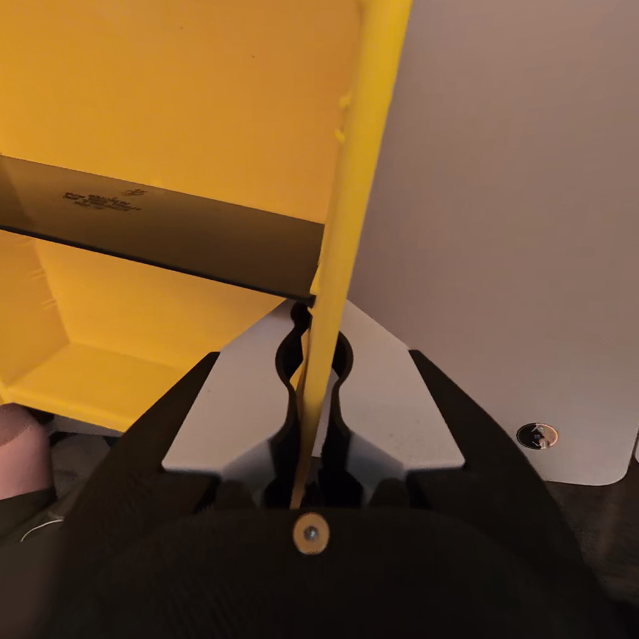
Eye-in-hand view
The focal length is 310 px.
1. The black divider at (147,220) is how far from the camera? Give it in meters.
0.121
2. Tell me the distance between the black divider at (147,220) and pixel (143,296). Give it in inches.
3.5
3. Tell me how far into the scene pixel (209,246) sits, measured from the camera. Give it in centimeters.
11.3
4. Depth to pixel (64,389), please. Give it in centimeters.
19.7
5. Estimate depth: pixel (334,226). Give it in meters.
0.074
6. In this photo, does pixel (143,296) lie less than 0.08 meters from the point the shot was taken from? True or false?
false
